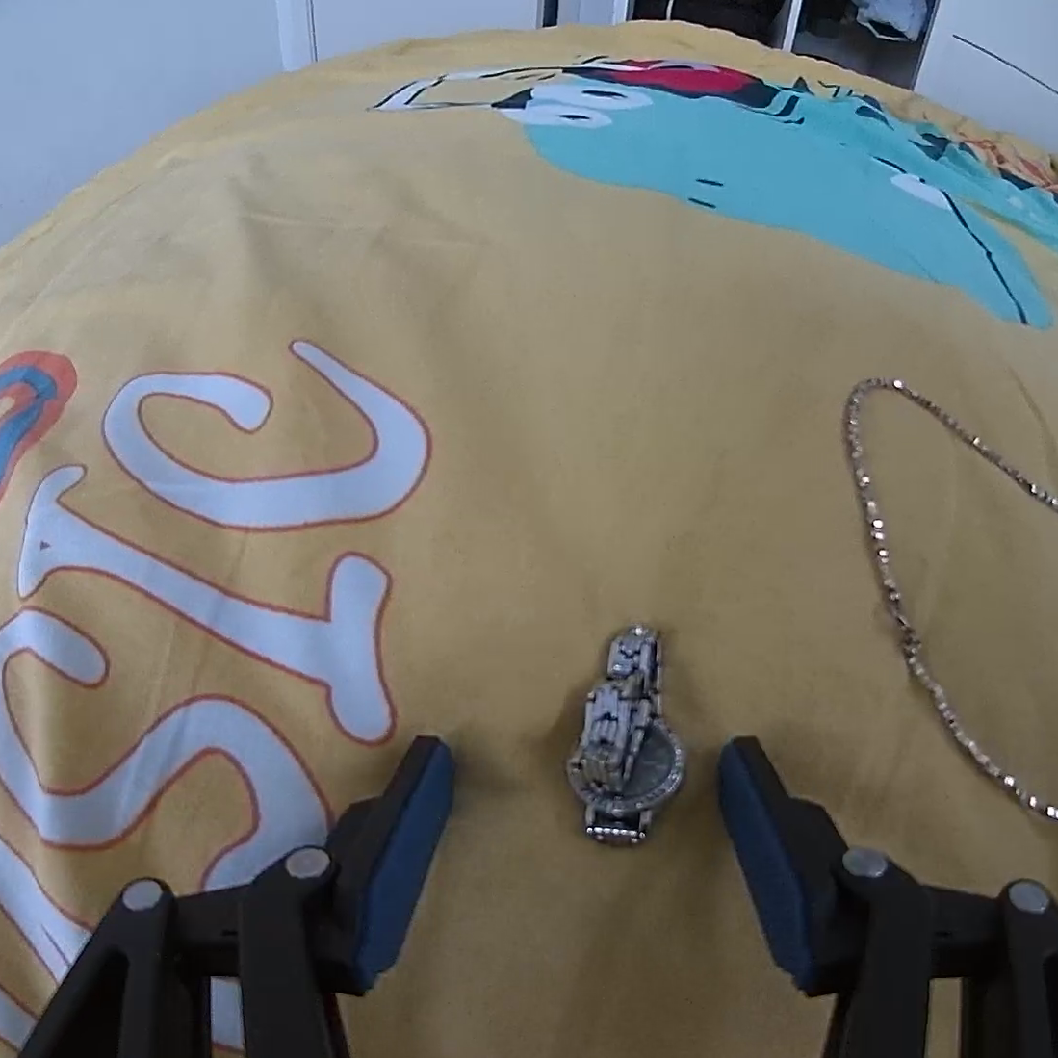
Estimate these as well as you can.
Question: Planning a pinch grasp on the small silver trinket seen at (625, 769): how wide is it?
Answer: 0.8 inches

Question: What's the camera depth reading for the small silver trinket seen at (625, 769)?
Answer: 4.1 inches

